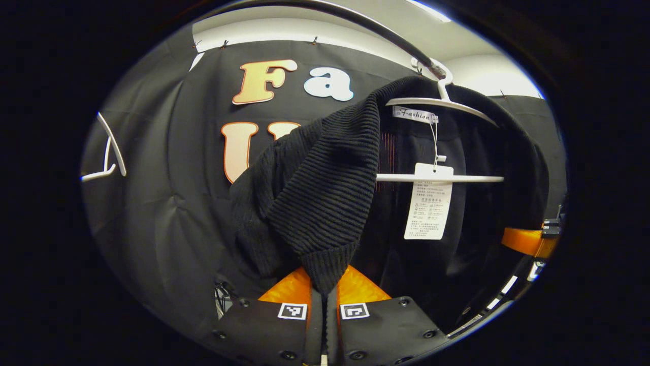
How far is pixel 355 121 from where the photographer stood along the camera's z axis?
4.48 inches

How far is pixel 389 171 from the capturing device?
0.16 metres

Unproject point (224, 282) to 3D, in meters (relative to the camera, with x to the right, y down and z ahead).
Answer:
(-0.585, 0.643, 0.647)

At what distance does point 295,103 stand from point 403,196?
671 millimetres

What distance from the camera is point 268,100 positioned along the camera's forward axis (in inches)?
23.70

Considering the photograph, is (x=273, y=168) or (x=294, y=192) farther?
(x=273, y=168)

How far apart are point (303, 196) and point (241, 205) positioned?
0.06m

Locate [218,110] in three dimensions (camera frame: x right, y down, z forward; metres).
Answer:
(-0.492, -0.397, 0.560)

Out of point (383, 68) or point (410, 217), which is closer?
point (410, 217)

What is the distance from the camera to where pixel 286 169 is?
0.441 feet

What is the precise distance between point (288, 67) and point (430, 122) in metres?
0.81

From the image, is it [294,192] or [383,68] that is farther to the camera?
[383,68]

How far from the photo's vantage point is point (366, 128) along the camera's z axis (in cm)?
10.4

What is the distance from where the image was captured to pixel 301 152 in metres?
0.13

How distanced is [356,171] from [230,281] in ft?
3.48

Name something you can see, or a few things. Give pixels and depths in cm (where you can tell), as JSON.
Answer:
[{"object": "white plastic hanger", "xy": [447, 104]}, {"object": "black ribbed knit cardigan", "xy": [325, 188], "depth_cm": 10.7}]

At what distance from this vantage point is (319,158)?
0.377 ft

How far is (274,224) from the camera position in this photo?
0.11 meters
